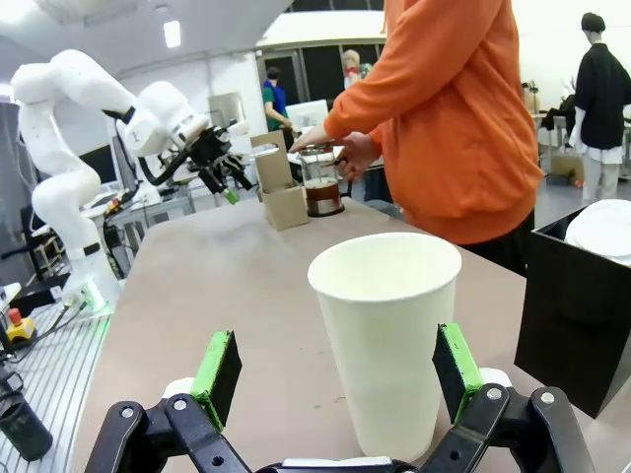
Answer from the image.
Query: Give me the range from the camera to the spot at pixel (x=207, y=151). No need to be exact. Reply in plain English.
Result: It's about 0.75 m away.
Query: Compared with the spot at pixel (x=188, y=325), is the spot at pixel (x=562, y=410) farther from the camera? Return a boolean.
Result: false
Query: I need the depth offset of the spot at pixel (x=60, y=155) relative to the spot at pixel (x=437, y=165), please. No need to be exact. Reply in plain English.
Result: About 0.14 m further away.
Query: How far is the spot at pixel (x=437, y=165) away from the spot at pixel (x=551, y=101)? No need to be exact. Reply in plain English.
Result: Estimated: 6.13 m.
Query: What's the distance to the spot at pixel (x=551, y=101) from the camera position? No need to be exact. Reply in plain English.
Result: Depth: 4.86 m.
